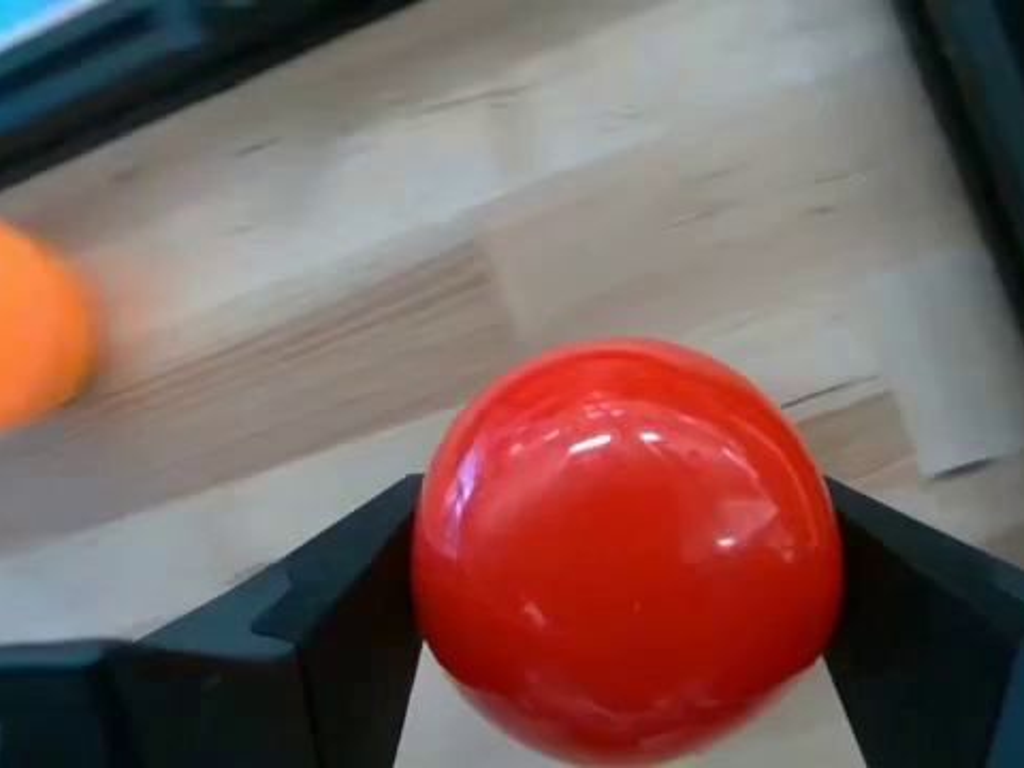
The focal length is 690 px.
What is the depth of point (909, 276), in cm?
14.4
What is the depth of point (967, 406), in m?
0.141
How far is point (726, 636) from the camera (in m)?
0.075
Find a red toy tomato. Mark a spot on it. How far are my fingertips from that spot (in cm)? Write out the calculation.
Where the fingertips would meet: pixel (618, 507), depth ≈ 10.9 cm
Red toy tomato: pixel (630, 542), depth ≈ 7.6 cm
Ahead = object depth − fingertip depth = 7.6 − 10.9 = -3.3 cm
Right of the fingertips ≈ -0.2 cm
Down from the fingertips ≈ -0.2 cm
Total distance = √(ahead² + right² + down²) = √((-3.3)² + (-0.2)² + (-0.2)²) = 3.3 cm
